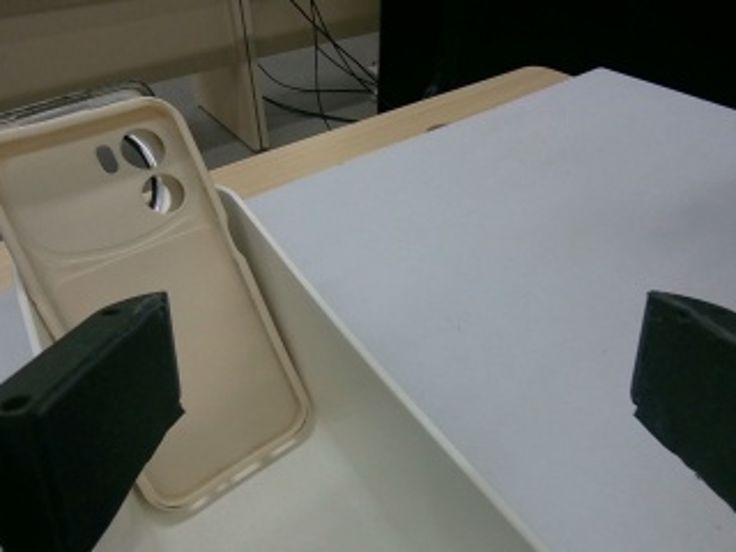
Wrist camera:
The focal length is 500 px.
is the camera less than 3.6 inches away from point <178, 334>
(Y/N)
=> N.
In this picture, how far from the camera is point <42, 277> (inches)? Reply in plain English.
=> Point <42, 277> lies at roughly 7.8 inches from the camera.
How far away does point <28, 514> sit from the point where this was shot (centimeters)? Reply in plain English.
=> The distance from the camera to point <28, 514> is 6.0 centimeters.
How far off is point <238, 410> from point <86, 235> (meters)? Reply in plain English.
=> Straight-line distance, point <86, 235> to point <238, 410>: 0.101 meters.
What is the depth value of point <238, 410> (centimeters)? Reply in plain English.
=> The z-distance from the camera to point <238, 410> is 23.2 centimeters.
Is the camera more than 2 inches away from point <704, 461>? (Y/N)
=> Y.
